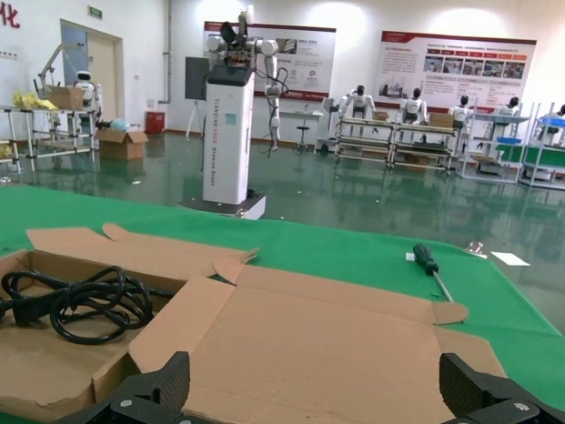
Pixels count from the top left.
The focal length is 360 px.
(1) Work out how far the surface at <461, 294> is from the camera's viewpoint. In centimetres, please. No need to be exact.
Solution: 56 centimetres
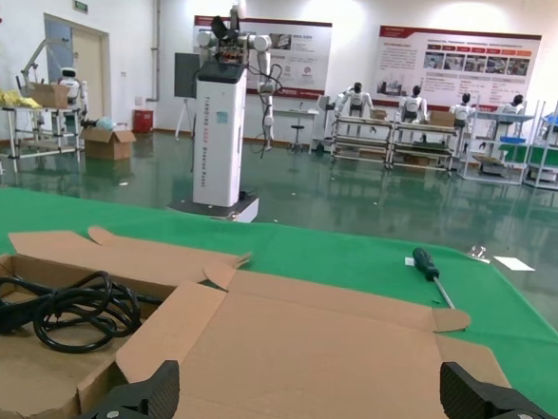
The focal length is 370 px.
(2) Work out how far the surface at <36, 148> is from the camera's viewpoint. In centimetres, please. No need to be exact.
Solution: 484 centimetres
